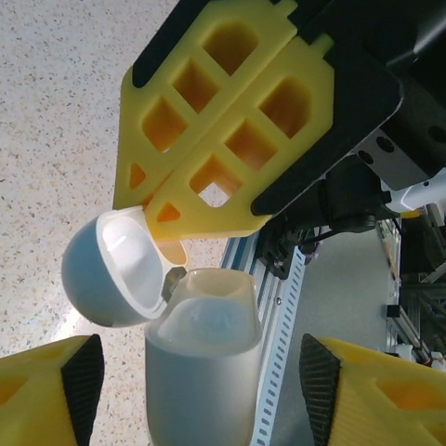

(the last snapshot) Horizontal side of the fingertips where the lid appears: left
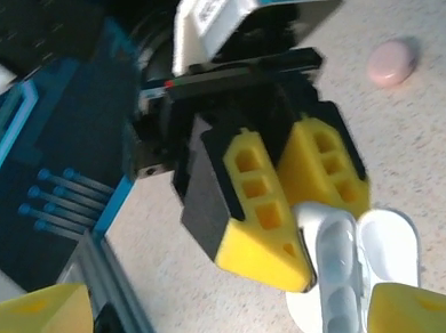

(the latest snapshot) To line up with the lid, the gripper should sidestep right.
